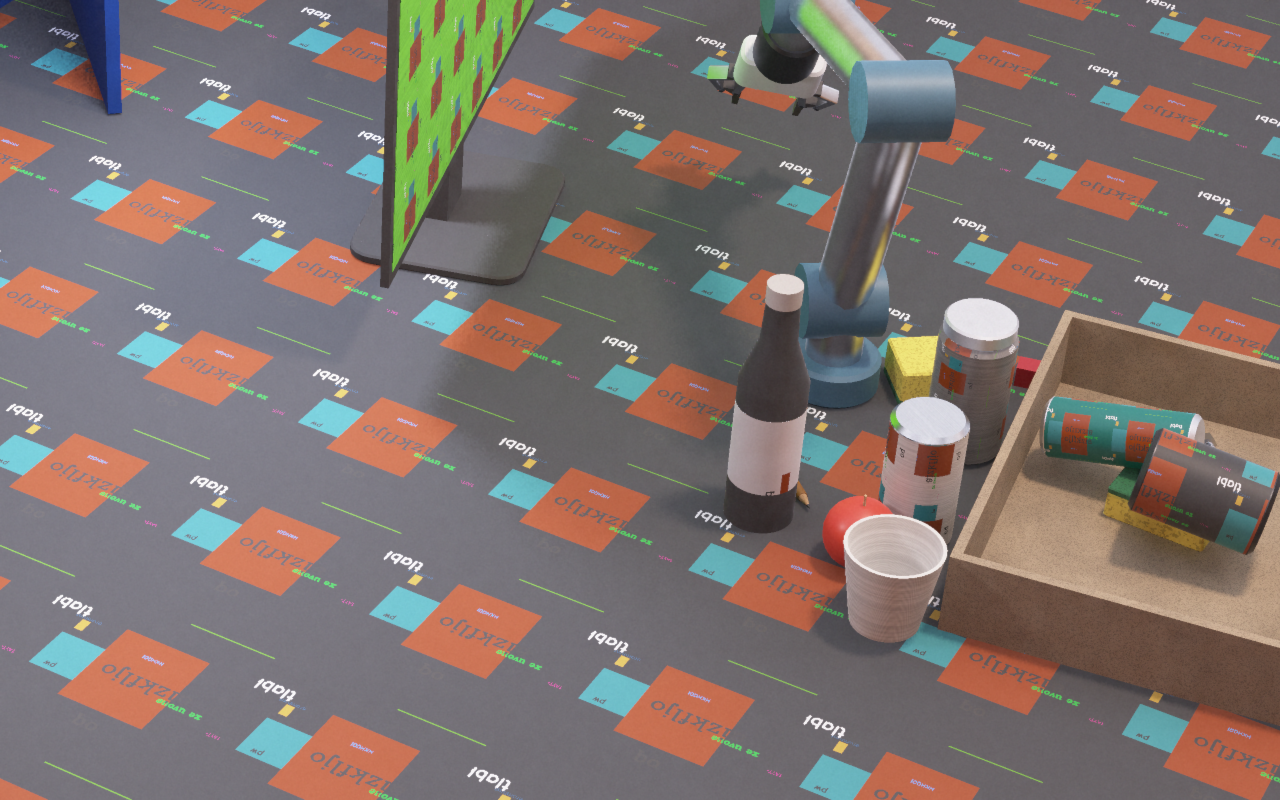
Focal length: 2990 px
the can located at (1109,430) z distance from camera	8.4 feet.
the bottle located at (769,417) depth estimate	8.0 feet.
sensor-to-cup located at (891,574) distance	8.0 feet.
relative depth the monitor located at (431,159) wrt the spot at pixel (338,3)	-1.8 feet.
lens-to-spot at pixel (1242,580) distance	8.2 feet.
